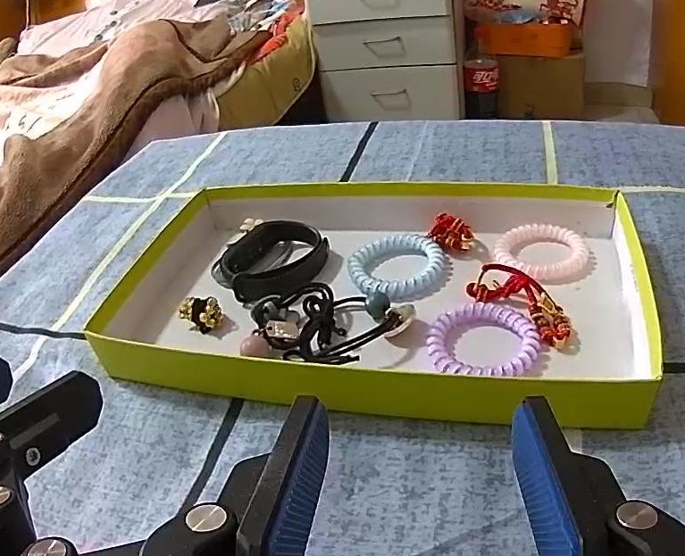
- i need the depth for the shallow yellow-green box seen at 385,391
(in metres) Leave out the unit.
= 0.22
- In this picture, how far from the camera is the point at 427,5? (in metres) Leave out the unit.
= 1.24
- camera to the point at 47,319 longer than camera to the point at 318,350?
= Yep.
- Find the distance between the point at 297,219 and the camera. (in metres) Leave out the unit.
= 0.36
